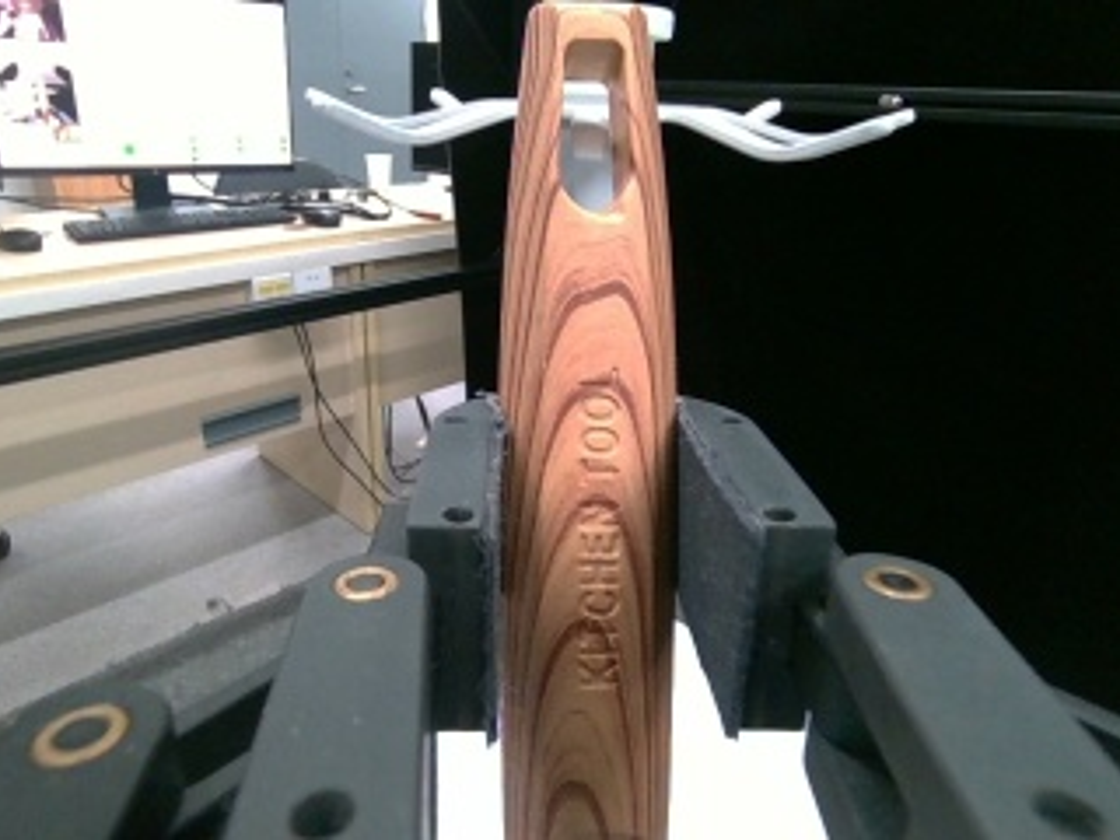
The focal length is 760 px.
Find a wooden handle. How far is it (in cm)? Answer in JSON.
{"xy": [586, 386], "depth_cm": 9.6}
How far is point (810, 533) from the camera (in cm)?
7.4
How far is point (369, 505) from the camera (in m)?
1.783
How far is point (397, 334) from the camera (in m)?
1.677
